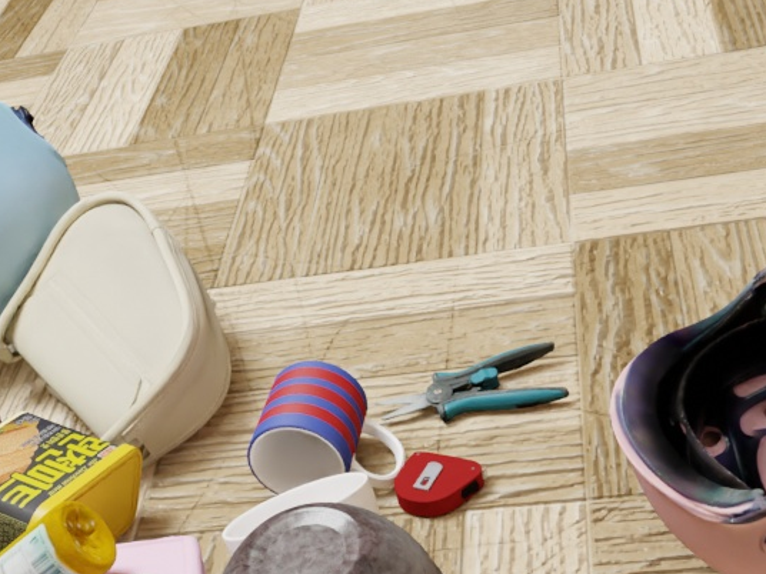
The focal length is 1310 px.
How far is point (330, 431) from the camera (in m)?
0.929
